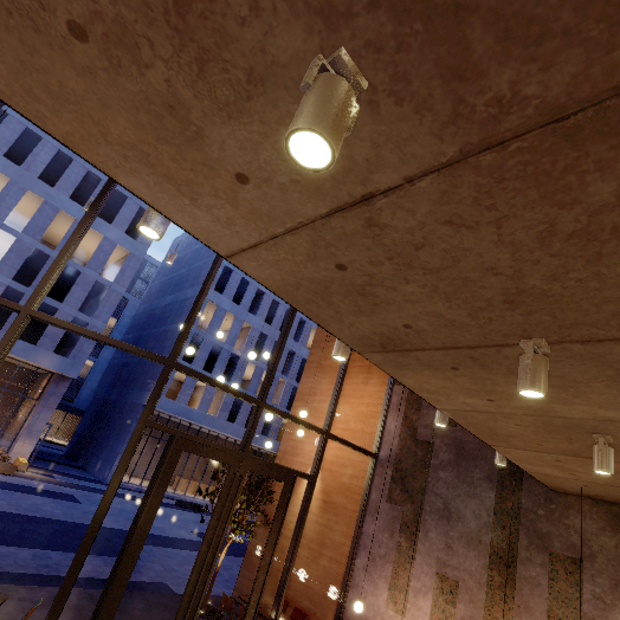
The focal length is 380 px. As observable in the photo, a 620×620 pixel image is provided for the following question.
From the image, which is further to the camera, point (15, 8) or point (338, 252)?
point (338, 252)

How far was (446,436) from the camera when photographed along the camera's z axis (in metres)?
8.65

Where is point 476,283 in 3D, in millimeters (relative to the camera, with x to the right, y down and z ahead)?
(886, -137, 1997)

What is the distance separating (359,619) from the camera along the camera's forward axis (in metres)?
7.88

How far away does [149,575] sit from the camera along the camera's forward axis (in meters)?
11.5

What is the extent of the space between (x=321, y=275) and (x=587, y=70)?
158cm

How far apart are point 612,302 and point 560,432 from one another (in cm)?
254

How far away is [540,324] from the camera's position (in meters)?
2.15

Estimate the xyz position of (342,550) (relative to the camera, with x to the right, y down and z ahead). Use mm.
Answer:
(810, 5927, 8961)

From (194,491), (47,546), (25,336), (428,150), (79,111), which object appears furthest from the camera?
(194,491)

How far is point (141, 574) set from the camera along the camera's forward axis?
11.4 metres

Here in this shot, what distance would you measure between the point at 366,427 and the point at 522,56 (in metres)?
10.2

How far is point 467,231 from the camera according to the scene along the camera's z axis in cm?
169

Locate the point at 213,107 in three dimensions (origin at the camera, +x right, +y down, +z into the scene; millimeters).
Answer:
(-372, -784, 1530)

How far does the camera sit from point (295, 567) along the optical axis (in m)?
9.64

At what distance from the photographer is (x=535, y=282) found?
1846 mm

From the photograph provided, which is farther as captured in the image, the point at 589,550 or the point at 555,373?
the point at 589,550

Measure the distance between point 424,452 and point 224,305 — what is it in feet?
92.0

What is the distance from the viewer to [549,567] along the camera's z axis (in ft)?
20.3

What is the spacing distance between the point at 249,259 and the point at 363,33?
1.54 m

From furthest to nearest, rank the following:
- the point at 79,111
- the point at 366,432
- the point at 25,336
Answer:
the point at 25,336
the point at 366,432
the point at 79,111

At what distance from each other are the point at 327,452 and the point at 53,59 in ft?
35.3

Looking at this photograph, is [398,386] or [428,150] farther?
[398,386]
